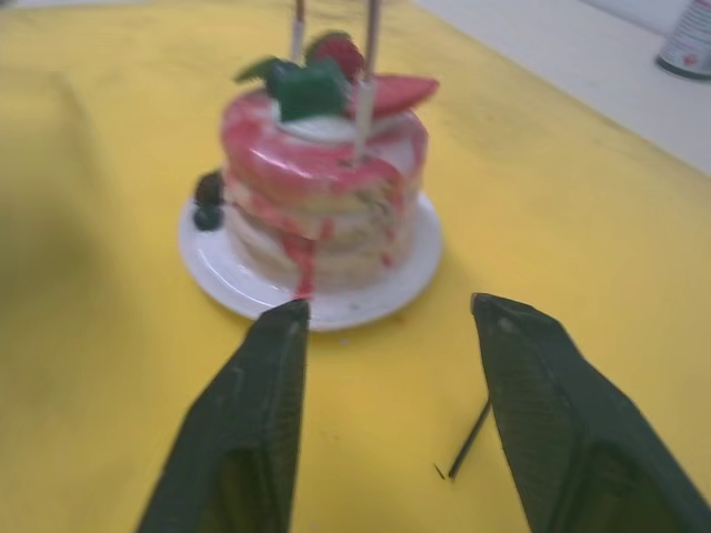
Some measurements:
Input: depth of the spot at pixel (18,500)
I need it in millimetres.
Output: Approx. 127 millimetres
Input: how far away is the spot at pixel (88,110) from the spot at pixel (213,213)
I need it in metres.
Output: Approx. 0.159 metres
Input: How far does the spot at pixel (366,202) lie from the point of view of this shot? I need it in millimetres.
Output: Approx. 149 millimetres
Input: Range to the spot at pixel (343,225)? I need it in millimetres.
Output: Approx. 153 millimetres
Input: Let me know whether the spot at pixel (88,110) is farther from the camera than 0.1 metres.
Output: Yep
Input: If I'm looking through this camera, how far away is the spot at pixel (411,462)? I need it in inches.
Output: Approx. 5.5 inches
